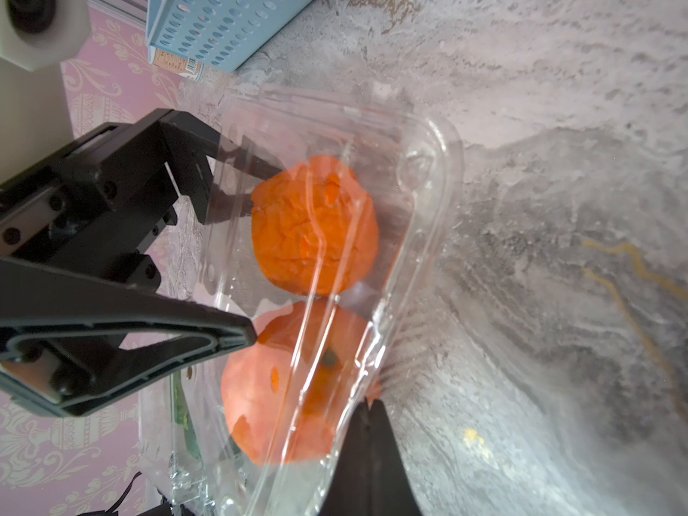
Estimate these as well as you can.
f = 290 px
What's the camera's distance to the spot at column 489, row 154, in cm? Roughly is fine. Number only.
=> 12
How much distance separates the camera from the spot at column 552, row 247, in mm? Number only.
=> 98
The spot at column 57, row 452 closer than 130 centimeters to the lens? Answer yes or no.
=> yes
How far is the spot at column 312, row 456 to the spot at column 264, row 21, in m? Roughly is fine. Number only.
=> 0.30
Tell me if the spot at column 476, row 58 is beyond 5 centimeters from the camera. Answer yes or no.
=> yes
